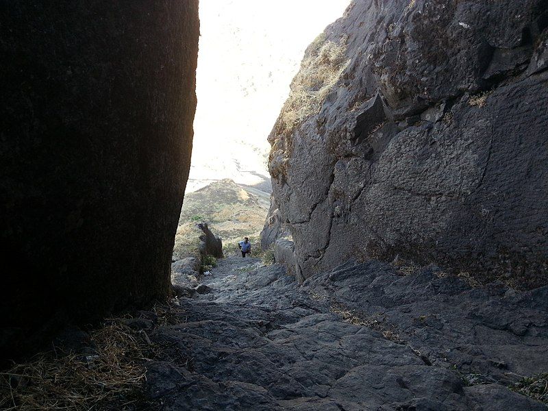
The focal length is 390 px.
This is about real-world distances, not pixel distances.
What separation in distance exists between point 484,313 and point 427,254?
112 cm

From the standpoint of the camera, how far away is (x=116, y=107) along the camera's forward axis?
2.59m

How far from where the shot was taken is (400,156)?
16.2ft

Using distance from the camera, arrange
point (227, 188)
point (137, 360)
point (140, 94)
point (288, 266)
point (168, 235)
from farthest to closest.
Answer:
1. point (227, 188)
2. point (288, 266)
3. point (168, 235)
4. point (140, 94)
5. point (137, 360)

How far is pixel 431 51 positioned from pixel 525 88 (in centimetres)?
119

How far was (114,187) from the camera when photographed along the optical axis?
2.73 metres

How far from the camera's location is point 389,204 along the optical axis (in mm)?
5090

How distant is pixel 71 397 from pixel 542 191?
3.91 metres

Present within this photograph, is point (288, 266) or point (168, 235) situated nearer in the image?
point (168, 235)

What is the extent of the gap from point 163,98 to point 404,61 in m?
3.12

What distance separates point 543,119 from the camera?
352 cm

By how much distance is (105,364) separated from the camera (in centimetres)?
222

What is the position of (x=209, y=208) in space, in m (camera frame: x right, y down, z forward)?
(-4.65, 0.22, 28.03)

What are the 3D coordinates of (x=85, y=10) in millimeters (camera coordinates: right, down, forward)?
(-1076, -1111, 2227)

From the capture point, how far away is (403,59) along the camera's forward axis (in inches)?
189

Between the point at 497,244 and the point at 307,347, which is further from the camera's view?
the point at 497,244

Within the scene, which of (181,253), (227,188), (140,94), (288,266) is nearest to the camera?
(140,94)

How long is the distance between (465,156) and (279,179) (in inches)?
172

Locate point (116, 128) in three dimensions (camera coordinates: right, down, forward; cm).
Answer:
(-106, -52, 262)

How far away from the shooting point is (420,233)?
15.2 ft

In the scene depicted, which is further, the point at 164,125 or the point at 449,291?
the point at 449,291

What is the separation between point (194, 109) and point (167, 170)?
901mm

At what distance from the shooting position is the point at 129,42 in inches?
103
